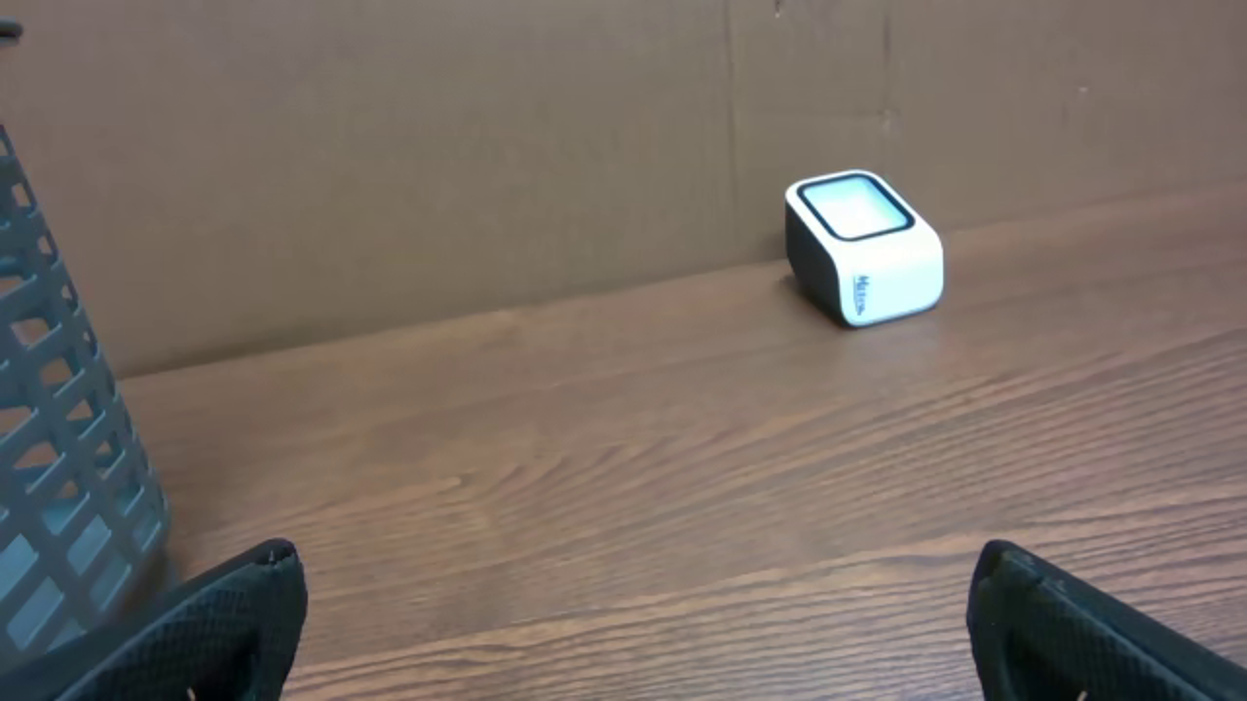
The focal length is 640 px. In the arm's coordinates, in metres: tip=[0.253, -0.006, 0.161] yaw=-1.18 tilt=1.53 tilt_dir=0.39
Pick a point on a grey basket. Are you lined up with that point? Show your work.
Grey basket: at (84, 513)
Spot straight below the gripper: below the picture
Gap right in the picture: about -0.258 m
Gap up in the picture: about 0.145 m
Picture right, in the arm's axes = (cos(yaw), sin(yaw)) = (cos(-1.18), sin(-1.18)) = (0.381, -0.925)
Picture up, in the arm's axes = (-sin(yaw), cos(yaw)) = (0.925, 0.381)
Move = gap right * picture right + gap up * picture up = -0.258 * (0.381, -0.925) + 0.145 * (0.925, 0.381) = (0.036, 0.294) m
New position = tip + move = (0.253, -0.006) + (0.036, 0.294) = (0.289, 0.288) m
Distance to move = sqrt(0.036^2 + 0.294^2) = 0.296 m
Lined up (within 0.02 m)? 0.296 >= 0.02, so no
